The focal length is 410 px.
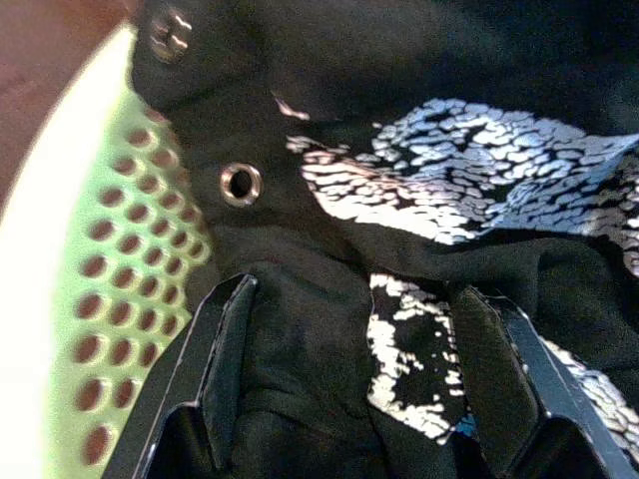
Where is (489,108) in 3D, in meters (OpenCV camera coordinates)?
(0.033, -0.026, 0.081)

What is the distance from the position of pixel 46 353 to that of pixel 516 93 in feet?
0.39

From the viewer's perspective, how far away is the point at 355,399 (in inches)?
3.87

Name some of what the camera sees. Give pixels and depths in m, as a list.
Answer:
- green laundry basket (90, 298): 0.117 m

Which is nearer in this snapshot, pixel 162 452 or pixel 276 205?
pixel 162 452

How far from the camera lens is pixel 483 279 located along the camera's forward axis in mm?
92

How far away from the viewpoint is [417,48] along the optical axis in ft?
0.21

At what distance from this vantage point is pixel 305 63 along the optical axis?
0.07 metres

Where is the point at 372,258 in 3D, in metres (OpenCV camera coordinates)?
(0.012, 0.005, 0.097)

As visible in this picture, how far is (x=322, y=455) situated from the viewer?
0.10 meters

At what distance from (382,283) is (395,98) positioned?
4.4cm

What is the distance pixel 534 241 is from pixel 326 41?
6.6 cm

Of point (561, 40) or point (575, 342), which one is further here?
point (575, 342)

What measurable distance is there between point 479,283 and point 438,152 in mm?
31

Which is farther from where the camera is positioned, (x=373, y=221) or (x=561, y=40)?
(x=373, y=221)

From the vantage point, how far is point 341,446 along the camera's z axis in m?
0.10

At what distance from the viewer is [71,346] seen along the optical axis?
0.344ft

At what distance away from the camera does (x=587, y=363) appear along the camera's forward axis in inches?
3.76
